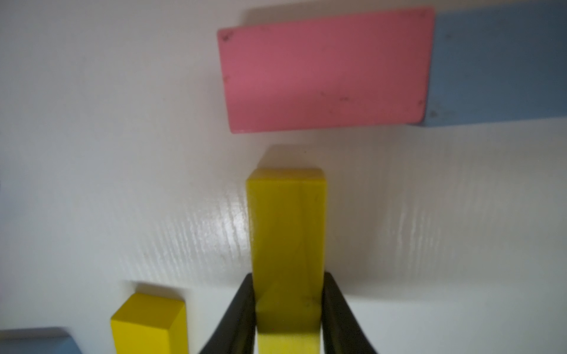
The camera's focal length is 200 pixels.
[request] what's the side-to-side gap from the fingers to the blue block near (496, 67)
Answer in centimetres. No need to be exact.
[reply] right: 6 centimeters
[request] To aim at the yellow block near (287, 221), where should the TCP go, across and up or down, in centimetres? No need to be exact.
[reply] right: 0 centimeters, up: 4 centimeters
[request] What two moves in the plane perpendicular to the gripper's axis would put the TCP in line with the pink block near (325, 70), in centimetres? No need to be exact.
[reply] right: 1 centimeter, up: 9 centimeters
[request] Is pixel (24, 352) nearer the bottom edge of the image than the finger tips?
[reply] yes
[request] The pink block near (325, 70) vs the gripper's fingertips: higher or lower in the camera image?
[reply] higher
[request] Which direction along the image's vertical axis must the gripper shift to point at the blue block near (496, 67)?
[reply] up
